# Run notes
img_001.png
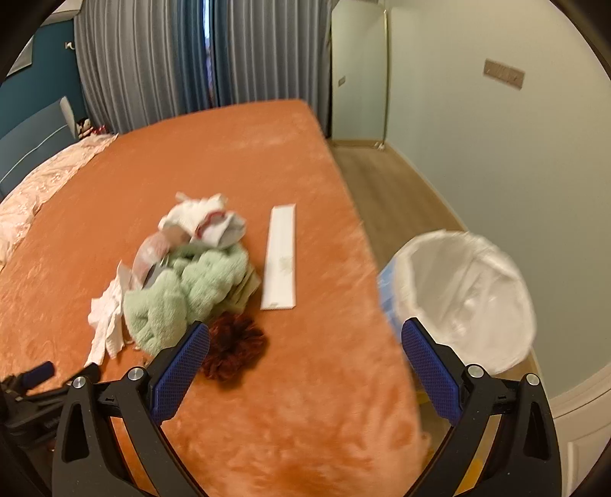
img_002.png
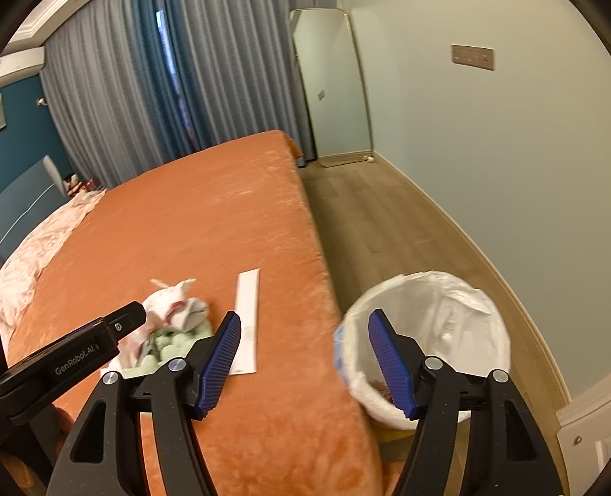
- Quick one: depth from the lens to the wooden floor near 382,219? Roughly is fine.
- 54 inches
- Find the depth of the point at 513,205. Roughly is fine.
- 27 inches
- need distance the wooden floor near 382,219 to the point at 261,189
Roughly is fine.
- 33 inches
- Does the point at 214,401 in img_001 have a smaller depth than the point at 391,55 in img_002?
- yes
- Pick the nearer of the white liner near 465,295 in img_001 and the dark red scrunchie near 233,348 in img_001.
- the dark red scrunchie
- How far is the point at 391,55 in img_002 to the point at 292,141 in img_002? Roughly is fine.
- 35 inches
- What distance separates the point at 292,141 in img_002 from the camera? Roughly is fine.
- 58 inches
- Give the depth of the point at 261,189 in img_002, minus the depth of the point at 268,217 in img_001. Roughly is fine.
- 14 inches
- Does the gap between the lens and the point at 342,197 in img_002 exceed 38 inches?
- yes
